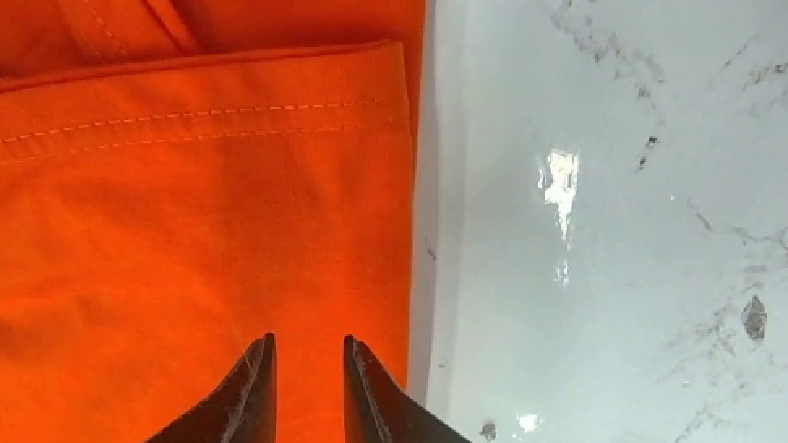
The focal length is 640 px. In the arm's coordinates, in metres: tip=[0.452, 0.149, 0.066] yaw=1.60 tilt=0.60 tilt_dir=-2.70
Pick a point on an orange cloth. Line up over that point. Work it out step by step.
Orange cloth: pixel (80, 184)
Spot straight below the gripper: (339, 305)
Offset right in the picture ≈ -0.070 m
Offset up in the picture ≈ 0.035 m
Picture right, in the arm's axes = (cos(yaw), sin(yaw)) = (cos(1.60), sin(1.60)) = (-0.029, 1.000)
Picture up, in the arm's axes = (-sin(yaw), cos(yaw)) = (-1.000, -0.029)
Move = offset right · picture right + offset up · picture up = -0.070 · (-0.029, 1.000) + 0.035 · (-1.000, -0.029) = (-0.033, -0.071) m
New position = tip + move = (0.452, 0.149) + (-0.033, -0.071) = (0.419, 0.078) m
Length of the move = √((-0.033)² + (-0.071)²) = 0.078 m
Lined up to begin with (within 0.02 m)? 0.078 ≥ 0.02, so no
